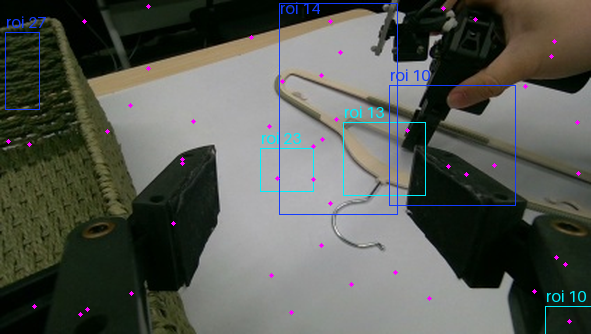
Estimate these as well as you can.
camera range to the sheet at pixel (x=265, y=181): 301mm.
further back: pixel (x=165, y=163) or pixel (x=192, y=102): Pixel (x=192, y=102).
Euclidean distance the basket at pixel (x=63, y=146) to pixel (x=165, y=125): 106mm.
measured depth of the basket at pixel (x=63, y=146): 326mm.
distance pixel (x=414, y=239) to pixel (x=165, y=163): 254mm.
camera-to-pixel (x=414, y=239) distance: 259mm.
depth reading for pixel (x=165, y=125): 361mm.
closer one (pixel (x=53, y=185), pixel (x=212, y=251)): Pixel (x=212, y=251).
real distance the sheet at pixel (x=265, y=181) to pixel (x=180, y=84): 227mm.
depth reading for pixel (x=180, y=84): 429mm.
